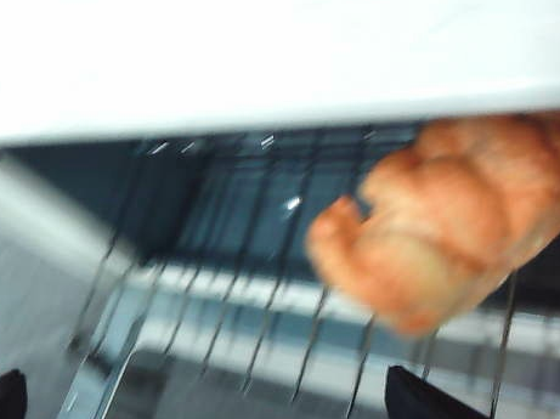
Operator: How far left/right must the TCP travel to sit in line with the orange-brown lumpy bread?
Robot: Close to 0.077m right.
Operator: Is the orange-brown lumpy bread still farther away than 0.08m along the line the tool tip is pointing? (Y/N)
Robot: N
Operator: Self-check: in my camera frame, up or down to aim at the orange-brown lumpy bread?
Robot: I'd say up.
